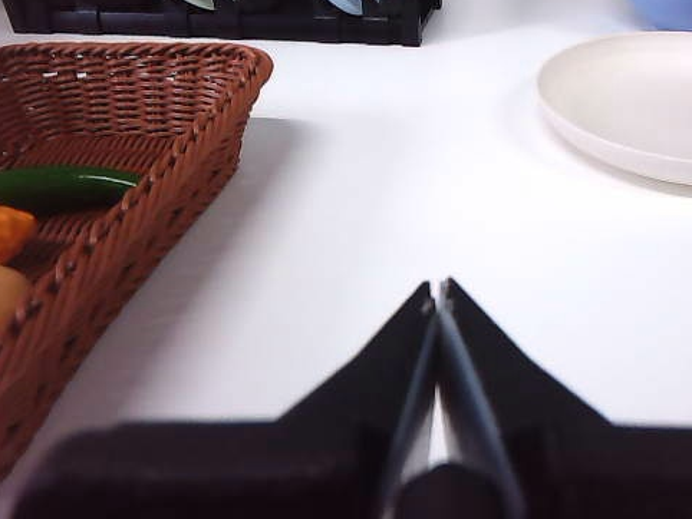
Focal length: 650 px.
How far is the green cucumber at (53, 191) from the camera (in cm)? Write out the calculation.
True span: about 2.4 cm
Edge pixels: (52, 167), (55, 213)
Span in the image = sqrt((55 - 52)^2 + (213 - 167)^2) = 46 px
Depth = focal length * true span / span in the image = 650 * 2.4 / 46 = 33.9 cm
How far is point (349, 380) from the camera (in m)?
0.088
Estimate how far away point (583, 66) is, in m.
0.474
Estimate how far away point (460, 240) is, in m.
0.337
